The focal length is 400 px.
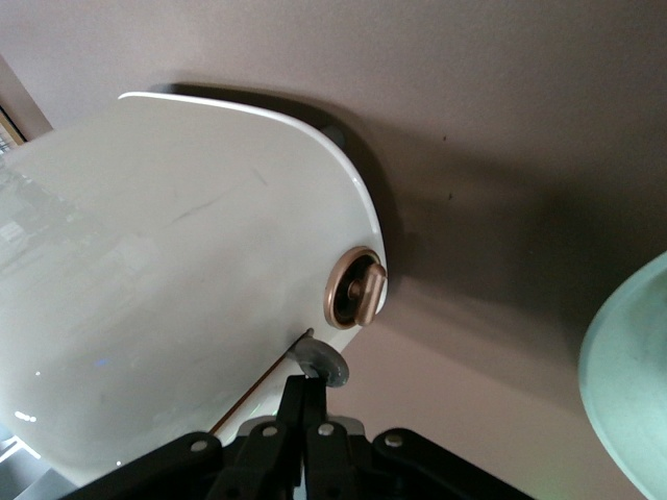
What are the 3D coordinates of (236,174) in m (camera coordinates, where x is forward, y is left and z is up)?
(0.159, 0.040, 0.030)

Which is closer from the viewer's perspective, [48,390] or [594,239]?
[48,390]

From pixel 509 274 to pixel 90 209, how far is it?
17.2cm

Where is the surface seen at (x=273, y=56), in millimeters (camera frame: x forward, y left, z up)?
(191, 31, 93)

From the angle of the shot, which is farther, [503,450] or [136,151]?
[503,450]

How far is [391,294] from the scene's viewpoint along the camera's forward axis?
0.810 feet

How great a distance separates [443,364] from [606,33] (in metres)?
0.200

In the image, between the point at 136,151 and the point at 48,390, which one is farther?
the point at 136,151

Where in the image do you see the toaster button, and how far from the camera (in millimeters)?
(324,365), 154 millimeters

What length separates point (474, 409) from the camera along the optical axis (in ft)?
0.872

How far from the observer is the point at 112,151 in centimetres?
18.1

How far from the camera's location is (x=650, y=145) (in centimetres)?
11.4

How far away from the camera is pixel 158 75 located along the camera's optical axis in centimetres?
27.2

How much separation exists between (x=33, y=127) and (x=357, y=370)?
2.129 feet

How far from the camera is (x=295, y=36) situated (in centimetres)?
17.5

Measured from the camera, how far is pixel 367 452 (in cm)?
10.1

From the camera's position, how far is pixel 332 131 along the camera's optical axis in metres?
0.190

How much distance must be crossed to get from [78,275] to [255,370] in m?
0.069

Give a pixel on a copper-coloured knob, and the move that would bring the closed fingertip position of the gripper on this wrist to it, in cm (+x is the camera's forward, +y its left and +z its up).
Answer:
(354, 291), offset (2.8, -1.7, 3.5)
